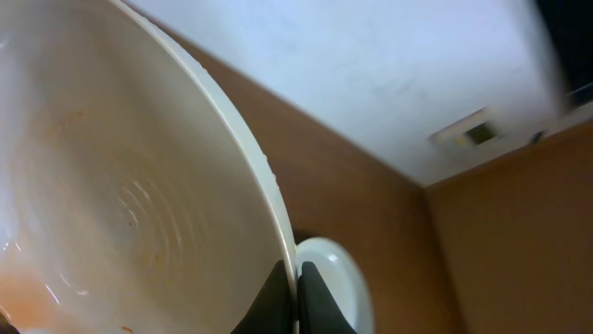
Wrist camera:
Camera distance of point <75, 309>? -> 12.2 cm
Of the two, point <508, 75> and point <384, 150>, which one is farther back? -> point <384, 150>
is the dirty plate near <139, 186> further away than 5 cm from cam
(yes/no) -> yes
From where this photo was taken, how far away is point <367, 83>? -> 57.2 cm
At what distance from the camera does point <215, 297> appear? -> 11.6 cm
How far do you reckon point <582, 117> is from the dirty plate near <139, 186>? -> 91.5 cm
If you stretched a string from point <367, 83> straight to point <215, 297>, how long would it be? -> 52.9 cm
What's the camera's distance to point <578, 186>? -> 65.1 cm
